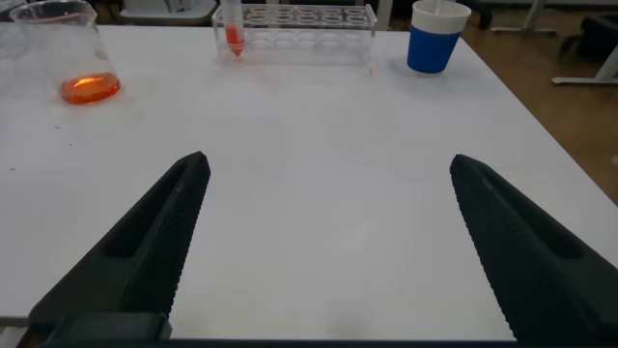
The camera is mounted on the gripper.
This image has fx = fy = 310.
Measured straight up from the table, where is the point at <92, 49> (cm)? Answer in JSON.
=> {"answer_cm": 6.4}
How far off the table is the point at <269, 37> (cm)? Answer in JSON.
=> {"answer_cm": 3.6}
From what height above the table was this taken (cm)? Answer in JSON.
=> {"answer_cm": 22.9}
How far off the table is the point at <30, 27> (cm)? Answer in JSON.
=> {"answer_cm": 9.8}
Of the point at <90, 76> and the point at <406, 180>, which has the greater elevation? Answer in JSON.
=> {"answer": "point at <90, 76>"}
